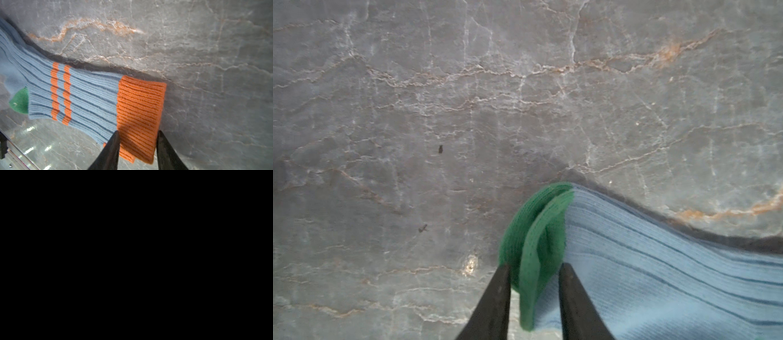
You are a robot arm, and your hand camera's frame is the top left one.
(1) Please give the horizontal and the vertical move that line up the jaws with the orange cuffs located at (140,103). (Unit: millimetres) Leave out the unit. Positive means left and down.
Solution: -2, -35
